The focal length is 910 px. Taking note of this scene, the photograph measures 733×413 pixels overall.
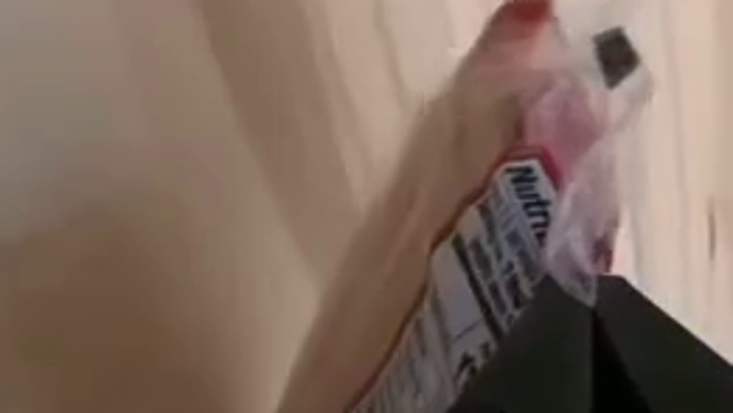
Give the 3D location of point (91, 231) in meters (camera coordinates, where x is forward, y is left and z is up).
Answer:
(0.241, 0.067, -0.006)

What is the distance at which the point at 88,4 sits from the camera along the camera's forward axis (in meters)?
0.23

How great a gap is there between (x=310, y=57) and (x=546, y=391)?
0.20 meters

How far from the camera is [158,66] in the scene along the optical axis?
0.789 feet

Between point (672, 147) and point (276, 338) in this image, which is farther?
point (672, 147)

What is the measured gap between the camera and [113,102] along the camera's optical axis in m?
0.24

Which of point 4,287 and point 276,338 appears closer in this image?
point 4,287

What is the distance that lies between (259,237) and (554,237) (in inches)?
6.77

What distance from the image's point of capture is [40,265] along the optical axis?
23.5cm

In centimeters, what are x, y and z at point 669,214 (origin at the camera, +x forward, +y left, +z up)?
(39.2, -13.7, -0.4)

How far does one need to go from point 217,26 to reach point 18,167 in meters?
0.06

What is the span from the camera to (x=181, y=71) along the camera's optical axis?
9.62 inches

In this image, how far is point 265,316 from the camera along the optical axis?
27.7 centimetres

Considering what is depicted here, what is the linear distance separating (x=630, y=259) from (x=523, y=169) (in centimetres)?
28.5

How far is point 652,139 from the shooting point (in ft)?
1.23

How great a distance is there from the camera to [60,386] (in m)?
0.24

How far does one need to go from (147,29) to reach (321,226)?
79 millimetres

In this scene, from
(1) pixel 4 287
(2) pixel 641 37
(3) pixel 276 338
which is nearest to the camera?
(1) pixel 4 287

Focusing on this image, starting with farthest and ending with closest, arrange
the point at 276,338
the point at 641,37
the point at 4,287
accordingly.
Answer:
the point at 641,37
the point at 276,338
the point at 4,287

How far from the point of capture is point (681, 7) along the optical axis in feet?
1.20

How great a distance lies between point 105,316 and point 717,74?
11.13 inches

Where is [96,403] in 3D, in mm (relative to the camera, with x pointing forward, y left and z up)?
(252, 68, -51)
